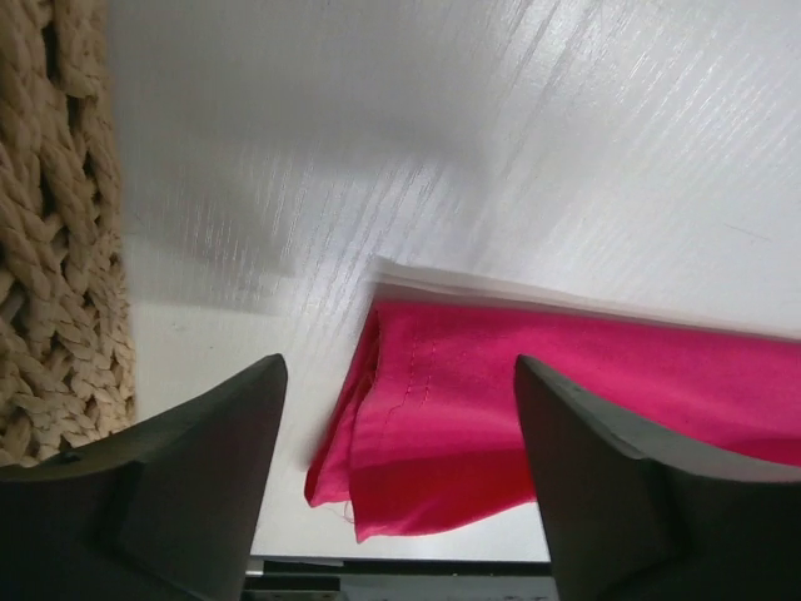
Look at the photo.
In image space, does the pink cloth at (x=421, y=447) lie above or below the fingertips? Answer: Below
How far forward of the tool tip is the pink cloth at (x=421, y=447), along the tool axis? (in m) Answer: 0.006
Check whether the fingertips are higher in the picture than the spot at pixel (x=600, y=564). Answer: Yes
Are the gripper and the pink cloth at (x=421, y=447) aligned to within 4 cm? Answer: No
